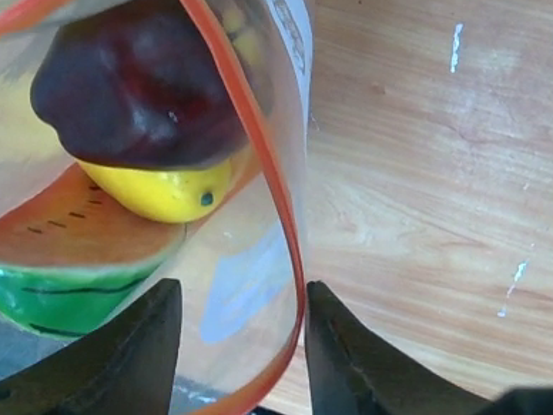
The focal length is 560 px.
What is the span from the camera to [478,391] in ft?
1.267

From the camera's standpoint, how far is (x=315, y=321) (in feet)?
0.397

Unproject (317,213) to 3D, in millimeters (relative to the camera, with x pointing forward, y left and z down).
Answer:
(367, -27, 4)

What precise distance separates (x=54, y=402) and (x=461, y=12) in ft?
0.981

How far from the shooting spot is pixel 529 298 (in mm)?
354

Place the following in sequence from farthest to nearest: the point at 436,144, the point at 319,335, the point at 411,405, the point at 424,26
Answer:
the point at 436,144
the point at 424,26
the point at 319,335
the point at 411,405

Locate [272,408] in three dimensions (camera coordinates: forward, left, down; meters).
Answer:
(0.435, 0.003, 0.159)

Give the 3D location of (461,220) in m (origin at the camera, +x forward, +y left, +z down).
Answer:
(0.346, -0.115, 0.008)

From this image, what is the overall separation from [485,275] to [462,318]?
3.5cm

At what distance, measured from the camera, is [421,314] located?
1.233ft

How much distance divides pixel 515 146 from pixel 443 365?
0.160m

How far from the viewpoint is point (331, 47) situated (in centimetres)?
32.8

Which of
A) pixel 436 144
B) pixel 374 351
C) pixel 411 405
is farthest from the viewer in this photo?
pixel 436 144

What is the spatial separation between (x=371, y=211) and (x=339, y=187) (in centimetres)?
2.6

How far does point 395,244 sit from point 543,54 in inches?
5.48

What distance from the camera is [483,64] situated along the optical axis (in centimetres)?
31.2

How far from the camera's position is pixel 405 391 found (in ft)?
0.255

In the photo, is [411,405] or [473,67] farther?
[473,67]

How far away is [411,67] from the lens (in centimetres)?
32.1

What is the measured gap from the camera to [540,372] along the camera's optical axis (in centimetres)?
37.0

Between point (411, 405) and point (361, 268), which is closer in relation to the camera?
point (411, 405)

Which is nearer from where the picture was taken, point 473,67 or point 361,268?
point 473,67
